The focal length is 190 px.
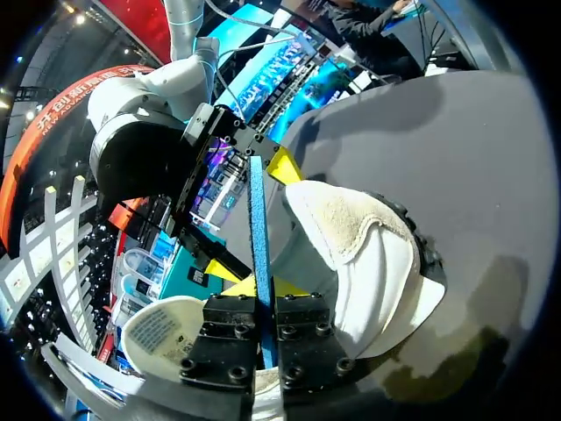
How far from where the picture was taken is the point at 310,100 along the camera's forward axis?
2.020 meters

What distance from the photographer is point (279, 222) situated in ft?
1.229

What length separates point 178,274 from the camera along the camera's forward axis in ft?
1.240

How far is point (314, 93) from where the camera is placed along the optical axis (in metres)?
1.992

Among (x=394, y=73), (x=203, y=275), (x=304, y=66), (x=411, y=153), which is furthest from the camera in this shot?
(x=304, y=66)

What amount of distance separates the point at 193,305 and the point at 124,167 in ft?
0.363

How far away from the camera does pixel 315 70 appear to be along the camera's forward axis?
1.946 meters

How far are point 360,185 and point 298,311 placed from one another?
19.5 centimetres

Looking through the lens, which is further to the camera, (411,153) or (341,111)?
(341,111)

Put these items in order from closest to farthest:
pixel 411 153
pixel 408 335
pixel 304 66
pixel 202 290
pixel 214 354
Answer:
pixel 214 354, pixel 408 335, pixel 411 153, pixel 202 290, pixel 304 66

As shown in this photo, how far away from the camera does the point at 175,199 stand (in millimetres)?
162

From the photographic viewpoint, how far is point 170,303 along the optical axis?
97 mm

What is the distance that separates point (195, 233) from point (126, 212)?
23.169 ft

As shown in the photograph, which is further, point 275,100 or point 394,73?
point 275,100

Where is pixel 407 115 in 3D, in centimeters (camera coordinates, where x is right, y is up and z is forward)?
(18.7, 13.3, 18.6)

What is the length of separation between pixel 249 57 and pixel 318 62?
976 millimetres

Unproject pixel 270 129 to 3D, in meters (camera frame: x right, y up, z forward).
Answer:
(-0.047, 1.013, 2.189)

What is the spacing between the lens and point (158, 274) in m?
4.462

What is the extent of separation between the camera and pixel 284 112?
2.077 meters

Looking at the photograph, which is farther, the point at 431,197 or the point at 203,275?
the point at 203,275

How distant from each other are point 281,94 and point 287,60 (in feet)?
1.585

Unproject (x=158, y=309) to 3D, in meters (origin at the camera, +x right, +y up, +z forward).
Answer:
(-0.075, -0.064, 0.090)

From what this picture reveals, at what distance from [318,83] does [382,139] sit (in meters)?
2.337
